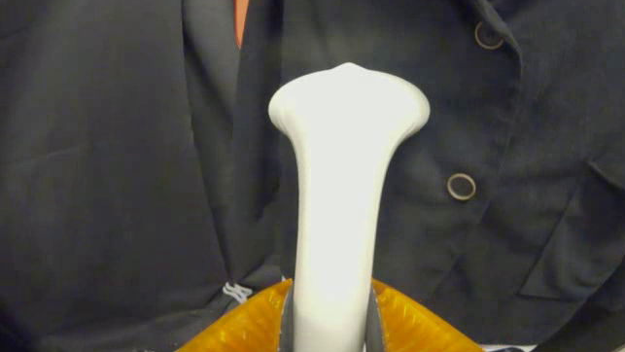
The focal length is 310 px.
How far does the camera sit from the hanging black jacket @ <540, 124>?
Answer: About 16.9 centimetres
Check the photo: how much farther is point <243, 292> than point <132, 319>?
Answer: About 38.9 centimetres
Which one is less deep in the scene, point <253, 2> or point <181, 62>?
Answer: Point <253, 2>
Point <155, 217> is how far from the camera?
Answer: About 89.0 centimetres
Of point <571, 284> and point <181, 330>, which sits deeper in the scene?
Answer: Point <181, 330>
